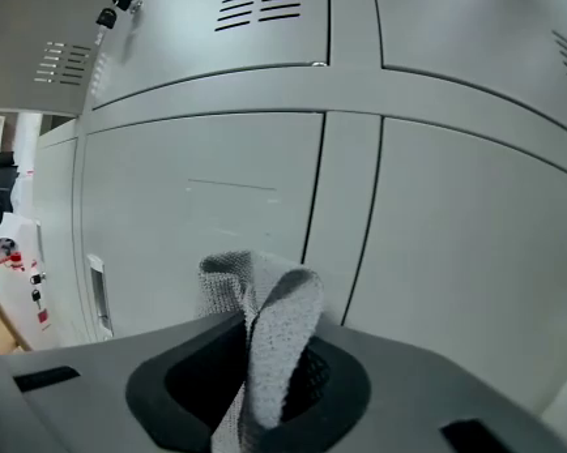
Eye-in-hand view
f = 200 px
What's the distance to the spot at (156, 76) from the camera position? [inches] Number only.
4.8
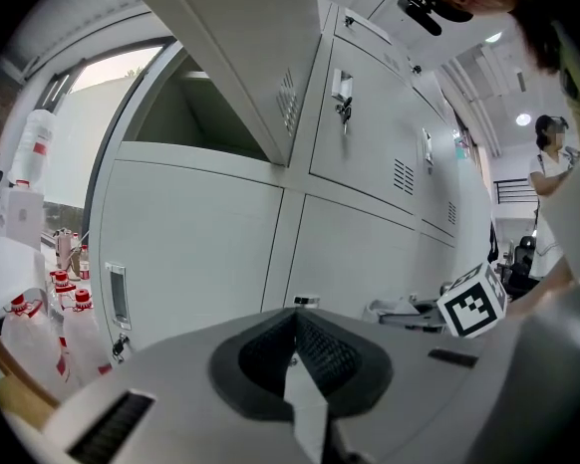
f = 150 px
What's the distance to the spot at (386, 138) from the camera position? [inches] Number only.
9.7
